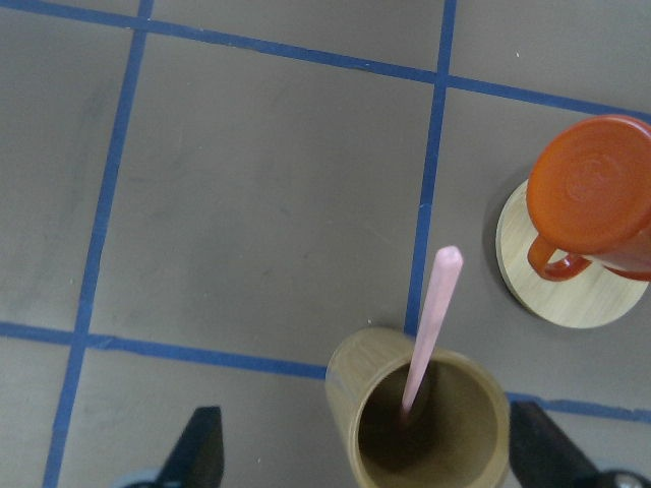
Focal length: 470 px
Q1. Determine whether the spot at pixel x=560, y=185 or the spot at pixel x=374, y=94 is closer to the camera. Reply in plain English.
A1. Looks like the spot at pixel x=560, y=185.

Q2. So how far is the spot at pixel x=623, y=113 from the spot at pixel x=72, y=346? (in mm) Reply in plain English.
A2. They're about 465 millimetres apart.

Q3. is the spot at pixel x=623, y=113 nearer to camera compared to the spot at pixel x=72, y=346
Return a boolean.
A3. false

